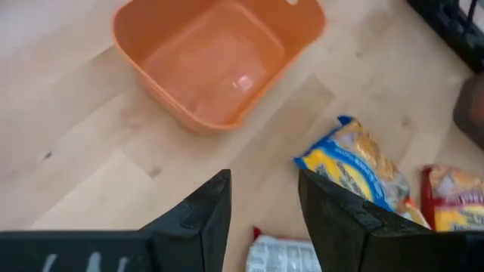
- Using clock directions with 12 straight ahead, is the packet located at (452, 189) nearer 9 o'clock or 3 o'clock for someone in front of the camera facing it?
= 9 o'clock
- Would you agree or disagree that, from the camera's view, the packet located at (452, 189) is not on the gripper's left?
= agree
